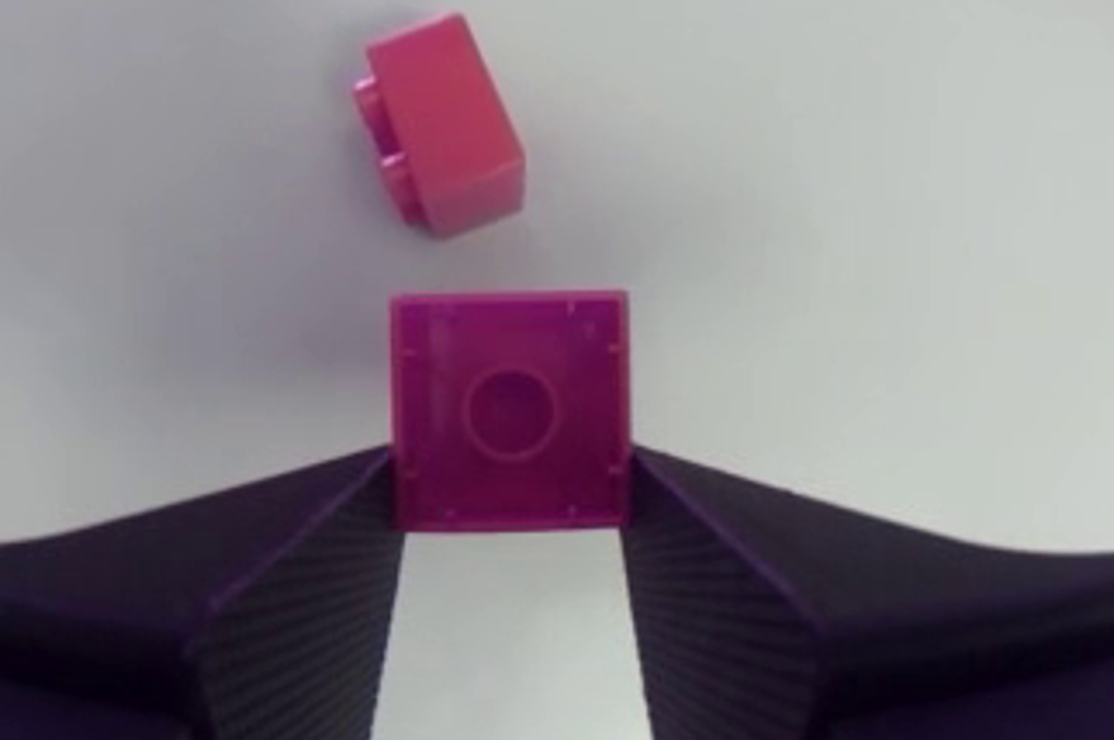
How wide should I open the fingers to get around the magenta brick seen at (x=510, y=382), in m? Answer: 0.031 metres
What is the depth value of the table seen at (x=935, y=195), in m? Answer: 0.165 metres
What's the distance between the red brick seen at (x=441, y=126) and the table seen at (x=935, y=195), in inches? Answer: 4.5 inches
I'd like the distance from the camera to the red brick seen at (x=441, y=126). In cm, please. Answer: 13.4 centimetres
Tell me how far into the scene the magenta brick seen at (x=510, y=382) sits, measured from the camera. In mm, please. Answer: 103 millimetres
